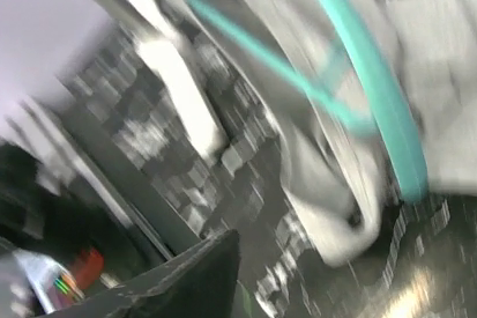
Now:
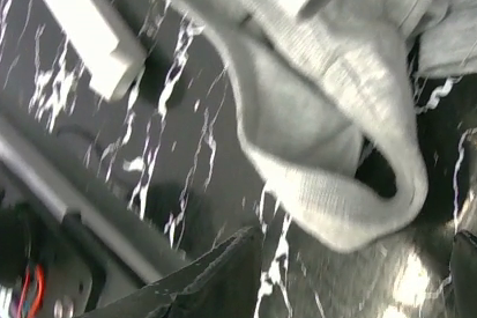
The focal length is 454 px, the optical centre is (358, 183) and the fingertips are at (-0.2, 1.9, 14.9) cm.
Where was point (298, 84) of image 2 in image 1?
[322, 162]
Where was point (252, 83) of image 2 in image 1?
[295, 156]
